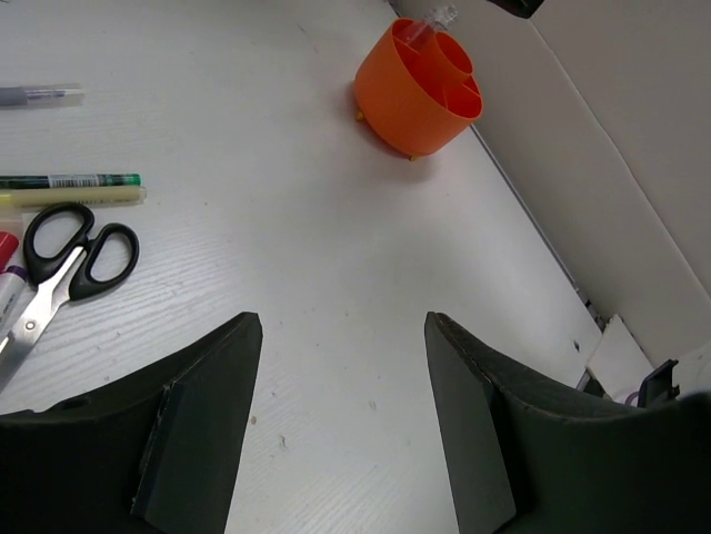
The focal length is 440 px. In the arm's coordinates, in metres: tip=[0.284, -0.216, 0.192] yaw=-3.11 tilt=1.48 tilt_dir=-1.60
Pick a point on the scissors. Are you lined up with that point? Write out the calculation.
Scissors: pixel (62, 278)
Spot straight below the gripper: (188, 426)
Gap right in the image ≈ -0.096 m
Gap up in the image ≈ 0.077 m
Image right, in the arm's axes = (cos(yaw), sin(yaw)) = (cos(-3.11), sin(-3.11)) = (-1.000, -0.032)
Image up, in the arm's axes = (-sin(yaw), cos(yaw)) = (0.032, -1.000)
Move = gap right × image right + gap up × image up = -0.096 × (-1.000, -0.032) + 0.077 × (0.032, -1.000) = (0.098, -0.074) m
New position = tip + move = (0.284, -0.216) + (0.098, -0.074) = (0.382, -0.290) m
Distance to move = √(0.098² + (-0.074)²) = 0.123 m
Lined up (within 0.02 m)? 0.123 ≥ 0.02, so no
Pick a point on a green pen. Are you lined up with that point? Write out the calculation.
Green pen: pixel (52, 180)
Spot straight below the gripper: (188, 426)
Gap right in the image ≈ -0.122 m
Gap up in the image ≈ 0.140 m
Image right, in the arm's axes = (cos(yaw), sin(yaw)) = (cos(-3.11), sin(-3.11)) = (-1.000, -0.032)
Image up, in the arm's axes = (-sin(yaw), cos(yaw)) = (0.032, -1.000)
Move = gap right × image right + gap up × image up = -0.122 × (-1.000, -0.032) + 0.140 × (0.032, -1.000) = (0.126, -0.136) m
New position = tip + move = (0.284, -0.216) + (0.126, -0.136) = (0.410, -0.352) m
Distance to move = √(0.126² + (-0.136)²) = 0.185 m
Lined up (within 0.02 m)? 0.185 ≥ 0.02, so no
